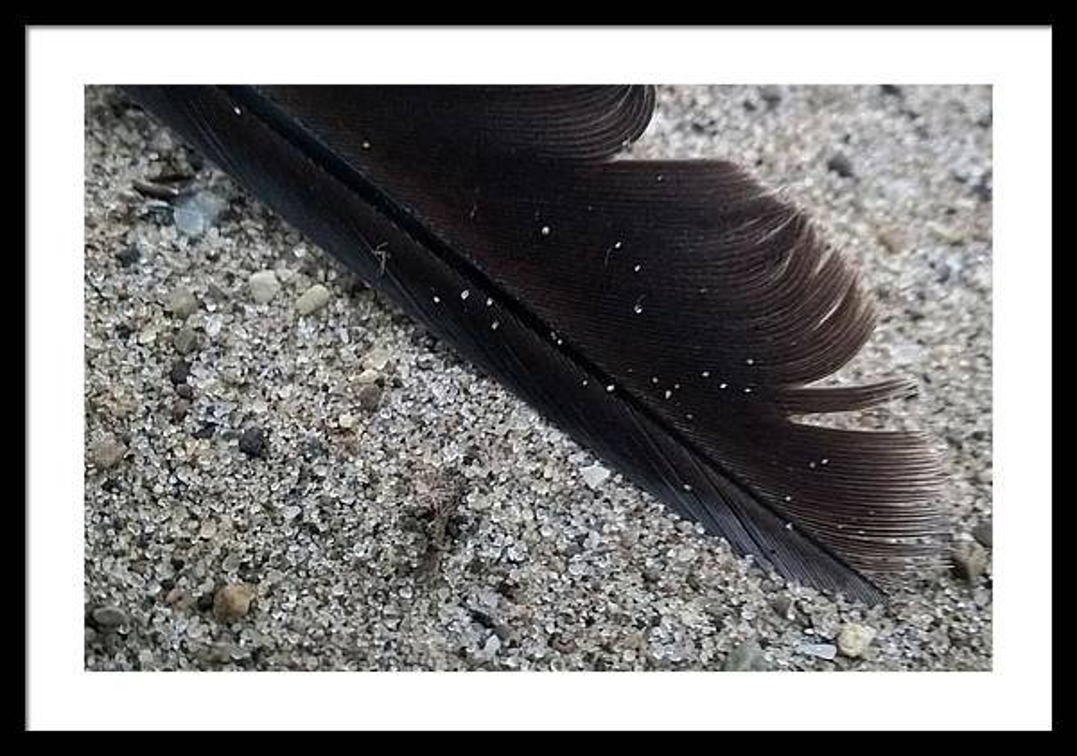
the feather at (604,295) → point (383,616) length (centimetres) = 3.9
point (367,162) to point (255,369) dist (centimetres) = 2.4
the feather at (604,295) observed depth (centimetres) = 14.2
